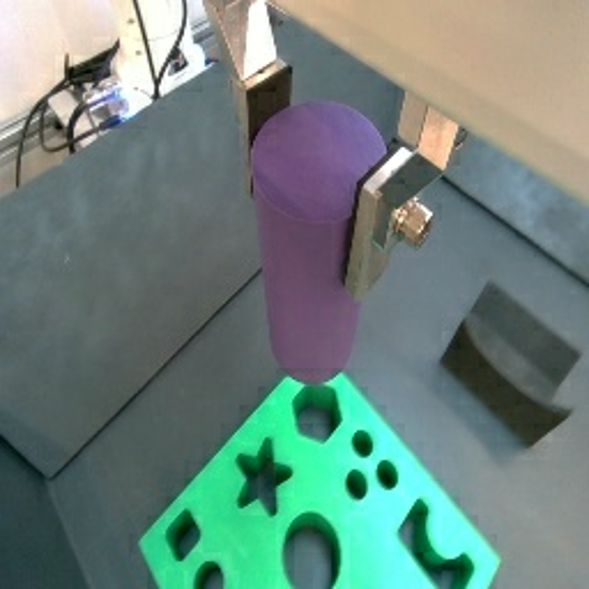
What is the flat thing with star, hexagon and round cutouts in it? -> A green shape-sorting board
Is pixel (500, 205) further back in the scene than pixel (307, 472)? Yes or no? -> Yes.
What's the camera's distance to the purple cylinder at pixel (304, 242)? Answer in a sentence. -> The purple cylinder at pixel (304, 242) is at a depth of 4.8 inches.
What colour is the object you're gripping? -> Purple
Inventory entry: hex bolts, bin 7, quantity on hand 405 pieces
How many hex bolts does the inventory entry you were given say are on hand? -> The entry says there are 405 pieces on hand.
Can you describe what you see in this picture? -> A gripper holds a purple cylinder above a green board with variously shaped holes, with a dark curved block to the right and some cables in the background on a dark grey surface.
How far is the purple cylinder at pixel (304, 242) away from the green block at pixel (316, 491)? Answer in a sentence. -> A straight line from the purple cylinder at pixel (304, 242) to the green block at pixel (316, 491) would be 10.6 inches long.
